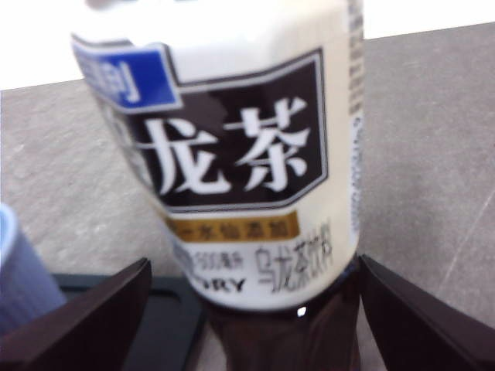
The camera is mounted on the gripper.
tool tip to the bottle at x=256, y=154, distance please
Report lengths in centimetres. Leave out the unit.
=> 7
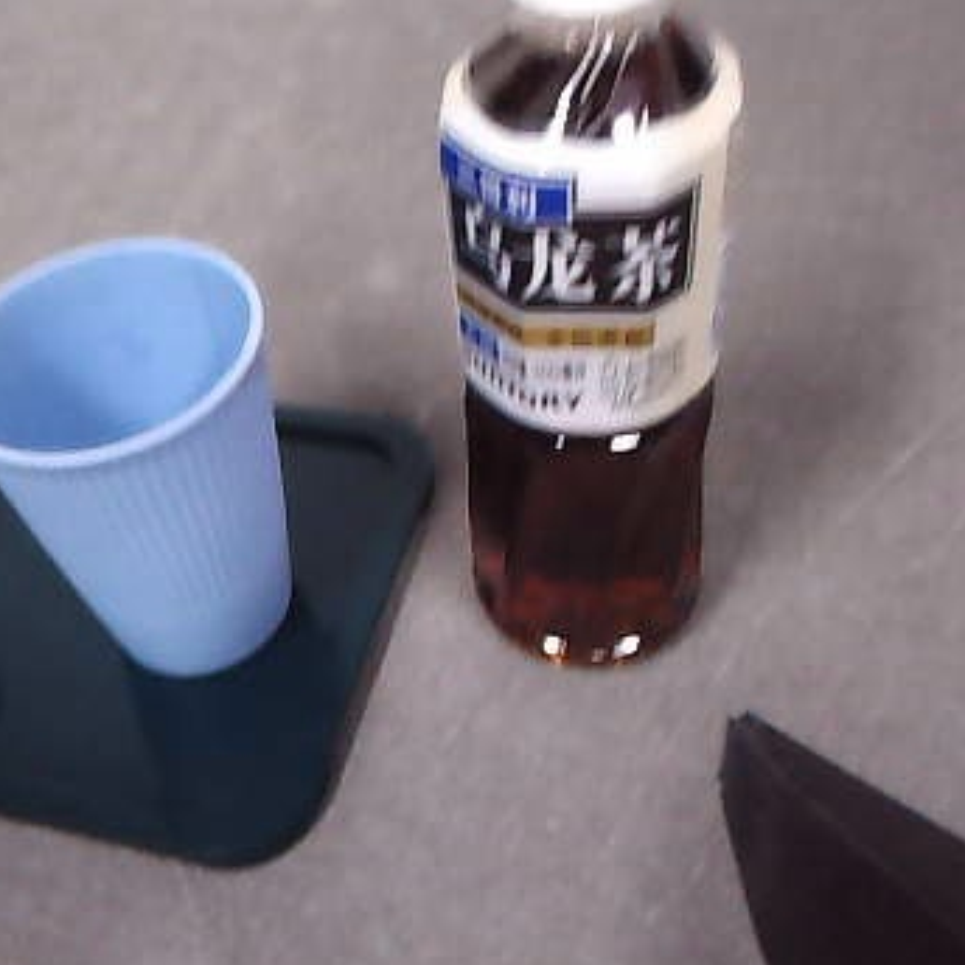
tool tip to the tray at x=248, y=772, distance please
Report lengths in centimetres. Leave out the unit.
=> 23
